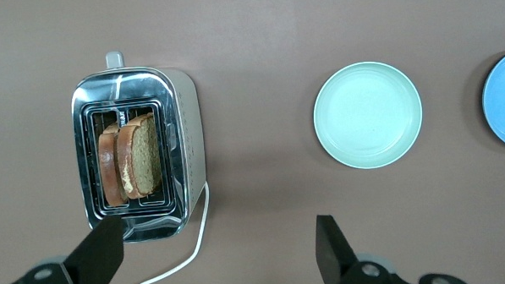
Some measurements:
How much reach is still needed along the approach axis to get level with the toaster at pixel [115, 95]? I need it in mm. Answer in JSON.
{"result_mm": 291}
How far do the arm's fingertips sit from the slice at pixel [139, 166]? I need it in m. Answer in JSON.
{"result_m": 0.300}
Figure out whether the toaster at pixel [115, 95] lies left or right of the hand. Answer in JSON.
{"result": "left"}
